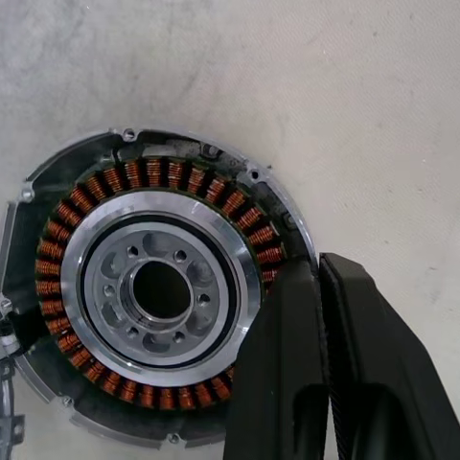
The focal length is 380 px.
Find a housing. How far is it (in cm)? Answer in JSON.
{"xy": [148, 287], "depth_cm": 11.6}
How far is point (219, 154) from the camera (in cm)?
10.7
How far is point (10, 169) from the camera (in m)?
0.138
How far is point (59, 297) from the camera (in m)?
0.115
